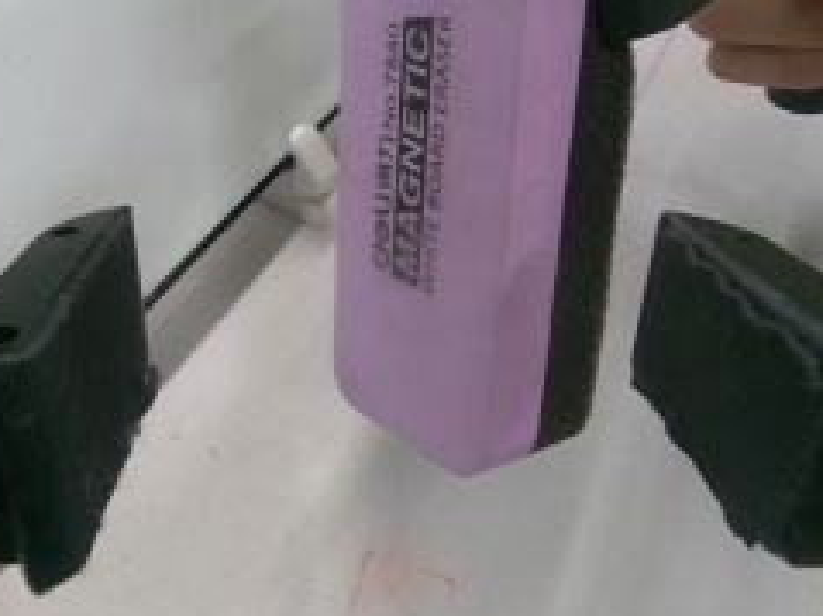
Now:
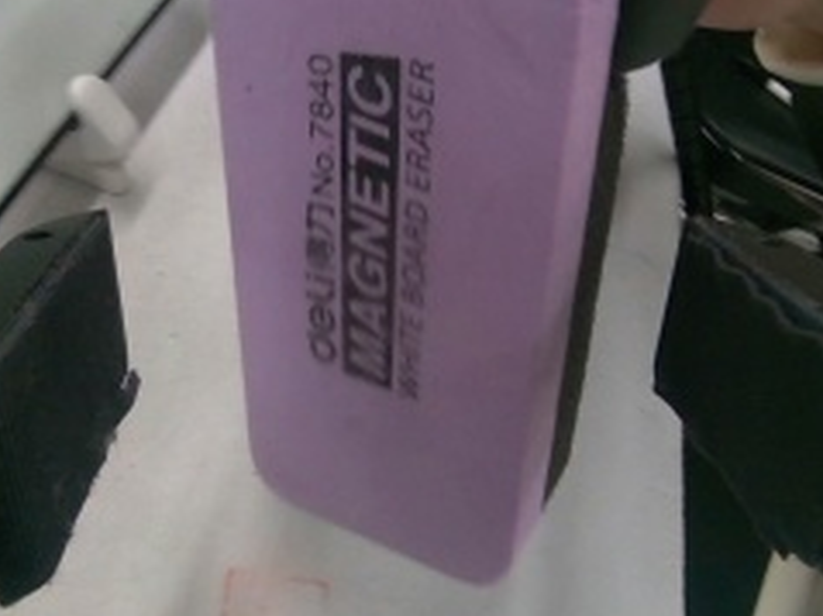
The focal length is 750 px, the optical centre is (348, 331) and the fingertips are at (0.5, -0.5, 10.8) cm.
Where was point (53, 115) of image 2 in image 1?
[275, 156]
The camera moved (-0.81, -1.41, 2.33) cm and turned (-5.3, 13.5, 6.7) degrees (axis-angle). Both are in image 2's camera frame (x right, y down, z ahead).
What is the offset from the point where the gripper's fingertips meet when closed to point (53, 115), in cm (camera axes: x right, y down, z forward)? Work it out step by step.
Match in image 1: (275, 156)
Lens distortion: small
With the camera's turn undone = (275, 156) rotated by (5.3, -13.5, -6.7) degrees = (58, 90)
Disparity in y = 90 − 115 = -25 px
Pixels from centre = 90 − 331 = -241 px
Depth = (focal length × move down − pixels from centre × move ahead) / disparity = (750 × (-1.41) − (-241) × 2.33) / (-25) = (-1057.5 − (-561.53)) / (-25) = -495.97 / (-25) = 19.8 cm
Right of the camera = (x − centre x) × depth / focal length = (53 − 348) × 19.8 / 750 = -7.8 cm
Down from the camera = (y − centre y) × depth / focal length = (115 − 331) × 19.8 / 750 = -5.7 cm
From the fingertips = (right, down, depth) − fingertips = (-7.8, -5.7, 19.8) − (0.5, -0.5, 10.8) = (-8.3, -5.2, 9.0) cm
Between the fingers? no
